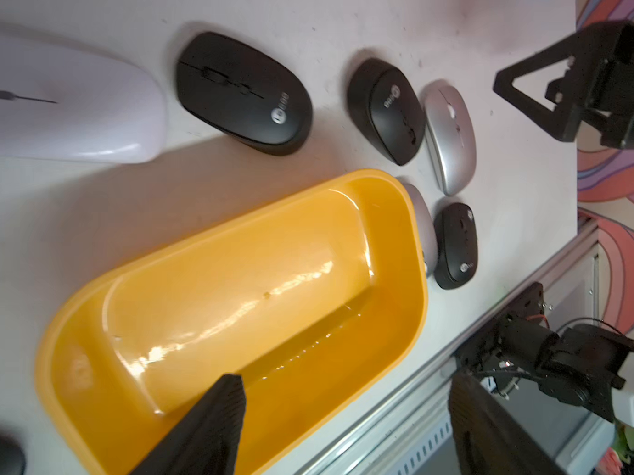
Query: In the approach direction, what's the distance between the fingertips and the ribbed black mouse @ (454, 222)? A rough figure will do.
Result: 25 centimetres
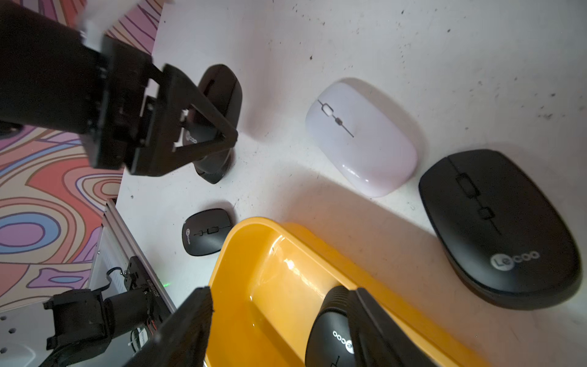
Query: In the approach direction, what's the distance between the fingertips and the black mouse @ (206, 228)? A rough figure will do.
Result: 16 centimetres
